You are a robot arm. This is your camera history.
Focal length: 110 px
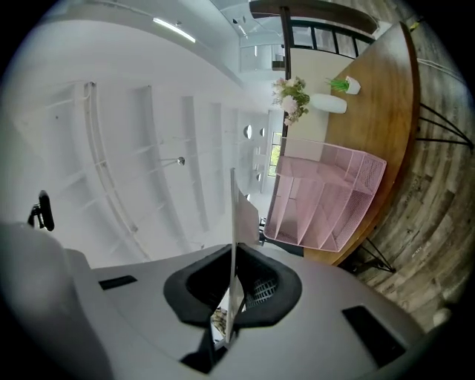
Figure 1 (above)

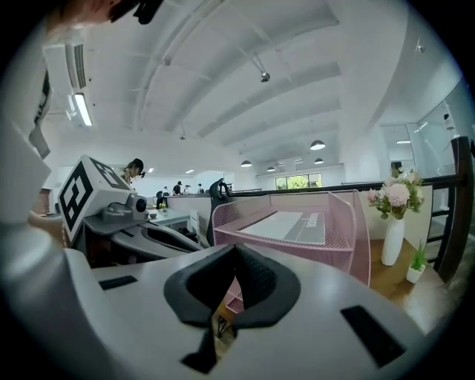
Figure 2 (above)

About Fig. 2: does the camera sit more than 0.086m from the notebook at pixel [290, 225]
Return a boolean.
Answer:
true
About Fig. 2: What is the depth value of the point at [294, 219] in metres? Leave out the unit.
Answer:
0.23
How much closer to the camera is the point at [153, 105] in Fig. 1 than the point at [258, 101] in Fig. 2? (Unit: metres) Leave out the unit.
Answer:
0.99
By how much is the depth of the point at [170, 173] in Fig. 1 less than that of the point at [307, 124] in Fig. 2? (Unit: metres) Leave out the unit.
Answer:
0.90
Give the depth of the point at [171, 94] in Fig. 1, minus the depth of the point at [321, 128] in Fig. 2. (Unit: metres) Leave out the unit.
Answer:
-1.53
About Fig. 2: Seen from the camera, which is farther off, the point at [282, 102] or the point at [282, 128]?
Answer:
point at [282, 128]
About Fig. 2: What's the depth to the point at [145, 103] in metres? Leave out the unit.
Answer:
2.05
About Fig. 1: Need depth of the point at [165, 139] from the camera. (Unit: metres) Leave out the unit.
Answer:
2.23
